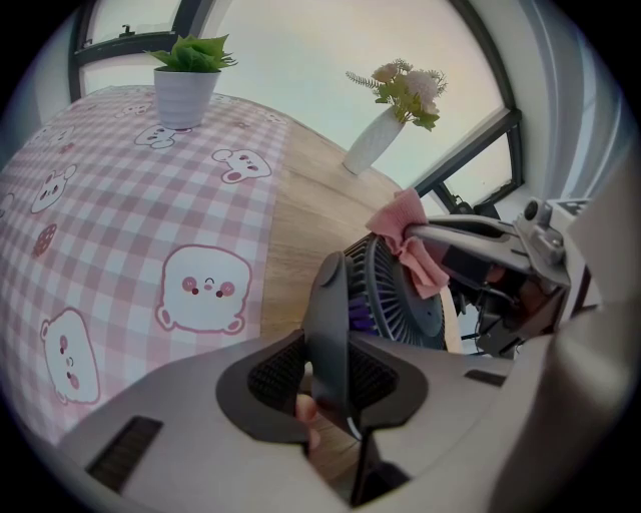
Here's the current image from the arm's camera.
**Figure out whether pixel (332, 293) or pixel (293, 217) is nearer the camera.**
pixel (332, 293)

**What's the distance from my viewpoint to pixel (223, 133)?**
197 millimeters

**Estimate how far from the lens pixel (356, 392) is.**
71 millimeters

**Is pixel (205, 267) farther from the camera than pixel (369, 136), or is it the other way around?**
pixel (369, 136)

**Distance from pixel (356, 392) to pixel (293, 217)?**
191 millimeters

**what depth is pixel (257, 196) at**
180 millimeters

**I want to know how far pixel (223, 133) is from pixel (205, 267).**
251 millimeters

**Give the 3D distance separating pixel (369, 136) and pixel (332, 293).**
380 millimeters

